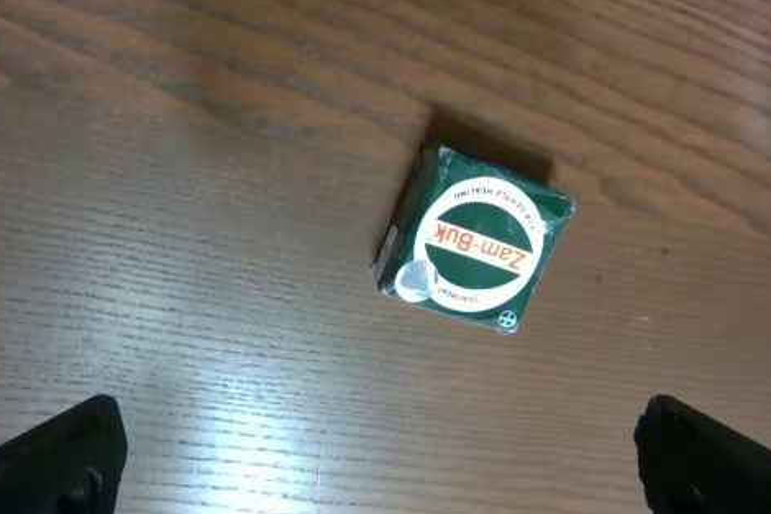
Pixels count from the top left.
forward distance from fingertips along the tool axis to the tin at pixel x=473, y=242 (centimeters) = 11.8
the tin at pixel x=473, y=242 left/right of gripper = right
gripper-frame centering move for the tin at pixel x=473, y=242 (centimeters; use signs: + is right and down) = [3.9, 2.2]
